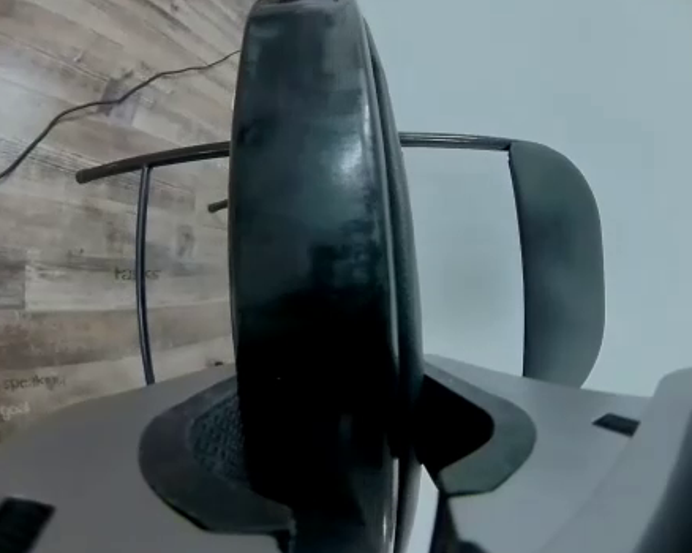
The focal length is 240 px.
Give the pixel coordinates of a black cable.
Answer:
[3, 174]

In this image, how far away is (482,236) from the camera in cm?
57.9

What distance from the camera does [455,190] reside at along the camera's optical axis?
1.939 feet

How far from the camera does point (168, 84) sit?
0.420m

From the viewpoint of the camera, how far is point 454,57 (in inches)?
20.93

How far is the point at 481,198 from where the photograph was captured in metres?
0.570

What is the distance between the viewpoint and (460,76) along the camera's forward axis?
1.748 feet

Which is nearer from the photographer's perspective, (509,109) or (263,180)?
(263,180)

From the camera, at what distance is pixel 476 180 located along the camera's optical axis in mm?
568

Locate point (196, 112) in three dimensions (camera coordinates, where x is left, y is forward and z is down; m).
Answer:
(0.435, 0.521, -0.462)

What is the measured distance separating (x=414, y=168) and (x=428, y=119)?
15.9cm

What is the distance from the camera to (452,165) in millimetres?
583

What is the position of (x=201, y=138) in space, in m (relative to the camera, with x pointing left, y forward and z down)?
(0.420, 0.551, -0.390)

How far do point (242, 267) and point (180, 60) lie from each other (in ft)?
2.714

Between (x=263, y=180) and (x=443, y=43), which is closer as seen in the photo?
(x=263, y=180)

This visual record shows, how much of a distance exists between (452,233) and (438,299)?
0.605 feet

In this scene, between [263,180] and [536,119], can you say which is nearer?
[263,180]

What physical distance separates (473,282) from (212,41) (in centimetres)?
110.1
